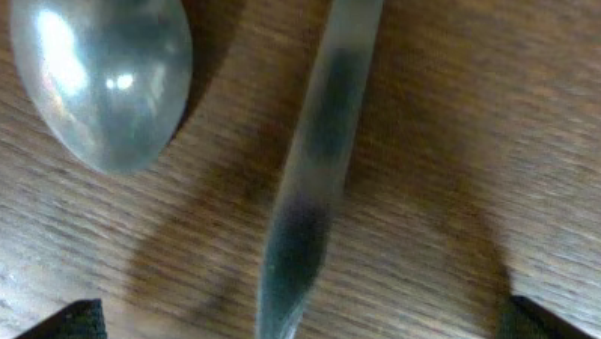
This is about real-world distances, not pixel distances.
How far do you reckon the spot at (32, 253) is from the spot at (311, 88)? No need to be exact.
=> 7 cm
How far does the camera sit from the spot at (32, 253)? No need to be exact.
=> 11 cm
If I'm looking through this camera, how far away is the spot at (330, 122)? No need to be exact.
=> 9 cm
